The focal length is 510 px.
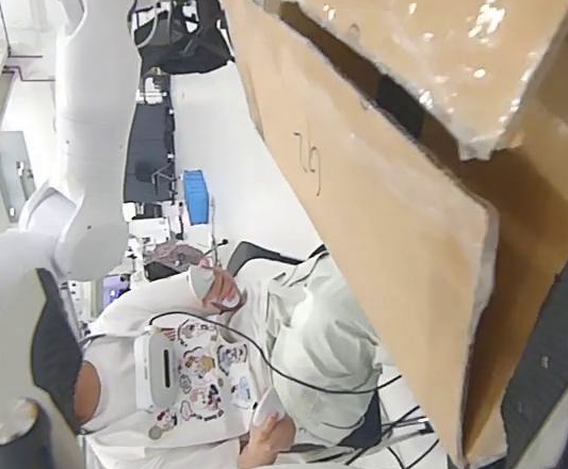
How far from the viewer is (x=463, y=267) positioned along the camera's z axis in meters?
0.129

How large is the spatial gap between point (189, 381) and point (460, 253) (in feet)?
3.130

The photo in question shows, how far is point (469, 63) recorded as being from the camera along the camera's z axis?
10.2cm

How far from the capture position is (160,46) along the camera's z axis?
2.866 m

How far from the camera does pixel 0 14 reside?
6.015 meters

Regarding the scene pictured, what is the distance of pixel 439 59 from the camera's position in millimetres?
110

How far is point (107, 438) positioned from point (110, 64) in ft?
2.389

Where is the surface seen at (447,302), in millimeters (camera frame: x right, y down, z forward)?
(45, 20, 144)

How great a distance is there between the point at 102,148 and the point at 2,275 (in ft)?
0.592

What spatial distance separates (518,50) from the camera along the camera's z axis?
0.090 meters

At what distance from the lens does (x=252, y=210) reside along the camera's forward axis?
145.20 inches

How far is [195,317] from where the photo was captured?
103.4 cm

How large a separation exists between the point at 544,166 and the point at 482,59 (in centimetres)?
4.3

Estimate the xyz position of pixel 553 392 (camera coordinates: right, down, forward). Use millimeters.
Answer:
(44, 27, 81)

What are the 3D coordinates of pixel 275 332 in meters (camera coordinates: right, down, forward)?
(-0.031, 0.197, 1.019)

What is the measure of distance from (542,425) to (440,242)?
66 mm

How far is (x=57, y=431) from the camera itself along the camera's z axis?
0.084 meters
